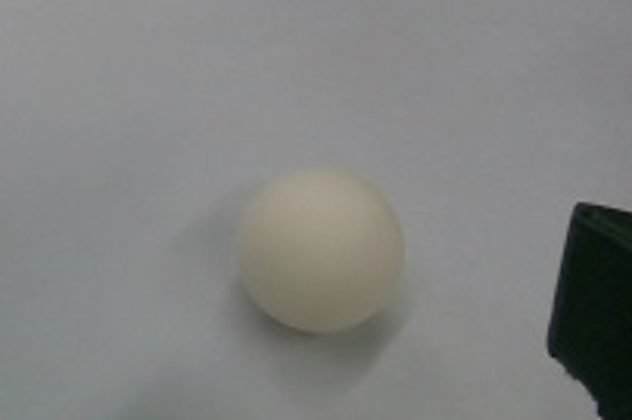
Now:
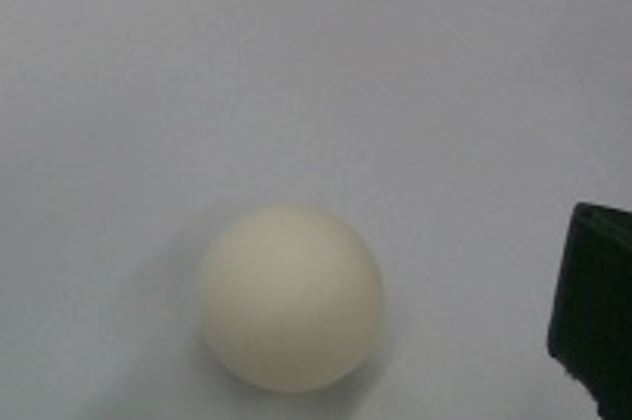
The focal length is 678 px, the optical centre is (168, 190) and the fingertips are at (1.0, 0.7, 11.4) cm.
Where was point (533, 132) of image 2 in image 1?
[539, 135]
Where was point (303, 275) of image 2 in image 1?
[334, 225]
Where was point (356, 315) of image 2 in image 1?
[380, 262]
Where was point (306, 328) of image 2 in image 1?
[336, 270]
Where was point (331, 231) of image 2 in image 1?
[360, 191]
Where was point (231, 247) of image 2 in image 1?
[270, 203]
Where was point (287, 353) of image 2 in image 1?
[319, 292]
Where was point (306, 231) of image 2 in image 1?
[338, 190]
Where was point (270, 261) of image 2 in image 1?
[304, 218]
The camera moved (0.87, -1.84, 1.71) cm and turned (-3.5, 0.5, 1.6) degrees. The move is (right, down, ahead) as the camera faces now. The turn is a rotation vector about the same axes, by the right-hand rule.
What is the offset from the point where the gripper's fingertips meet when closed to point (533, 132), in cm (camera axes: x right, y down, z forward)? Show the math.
Match in image 1: (539, 135)
Lens distortion: small
Corrected for the turn = (539, 135) rotated by (3.5, -0.5, -1.6) degrees = (532, 83)
Parallax in y = 83 - 132 = -49 px
Pixels from centre = 83 - 190 = -107 px
Depth = (focal length * move down - pixels from centre * move ahead) / parallax = (678 * (-1.84) - (-107) * 1.71) / (-49) = (-1247.52 - (-182.97)) / (-49) = -1064.55 / (-49) = 21.7 cm
Right of the camera = (x - centre x) * depth / focal length = (533 - 168) * 21.7 / 678 = 11.7 cm
Down from the camera = (y - centre y) * depth / focal length = (132 - 190) * 21.7 / 678 = -1.9 cm
Offset = (right, down, depth) - fingertips = (11.7, -1.9, 21.7) - (1.0, 0.7, 11.4) = (10.7, -2.6, 10.3) cm
Between the fingers? no
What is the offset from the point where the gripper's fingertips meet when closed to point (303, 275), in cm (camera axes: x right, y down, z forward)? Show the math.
Match in image 1: (334, 225)
Lens distortion: small
Corrected for the turn = (334, 225) rotated by (3.5, -0.5, -1.6) degrees = (328, 179)
Parallax in y = 179 - 275 = -96 px
Pixels from centre = 179 - 190 = -11 px
Depth = (focal length * move down - pixels from centre * move ahead) / parallax = (678 * (-1.84) - (-11) * 1.71) / (-96) = (-1247.52 - (-18.81)) / (-96) = -1228.71 / (-96) = 12.8 cm
Right of the camera = (x - centre x) * depth / focal length = (303 - 168) * 12.8 / 678 = 2.5 cm
Down from the camera = (y - centre y) * depth / focal length = (275 - 190) * 12.8 / 678 = 1.6 cm
Offset = (right, down, depth) - fingertips = (2.5, 1.6, 12.8) - (1.0, 0.7, 11.4) = (1.5, 0.9, 1.4) cm
Between the fingers? maybe
